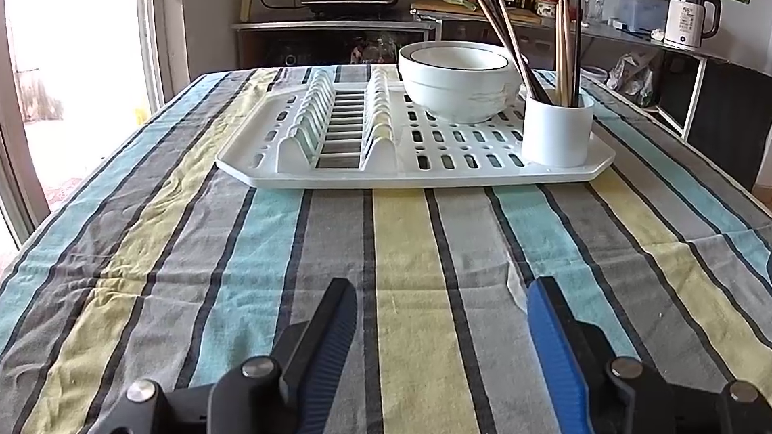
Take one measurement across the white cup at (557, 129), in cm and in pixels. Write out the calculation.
Real size ≈ 6.4 cm
Opposite edges: (524, 126), (590, 132)
Size in pixels = √((590 − 524)² + (132 − 126)²) = 66 px
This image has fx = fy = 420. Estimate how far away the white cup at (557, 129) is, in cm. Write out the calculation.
Depth = focal length × real size / size in pixels = 420 × 6.4 / 66 = 40.7 cm
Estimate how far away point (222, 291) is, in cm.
23.2
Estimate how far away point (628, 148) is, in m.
0.48
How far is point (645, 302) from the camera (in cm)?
24.7
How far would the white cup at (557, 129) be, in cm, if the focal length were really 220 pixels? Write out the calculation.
Depth = focal length × real size / size in pixels = 220 × 6.4 / 66 = 21.3 cm
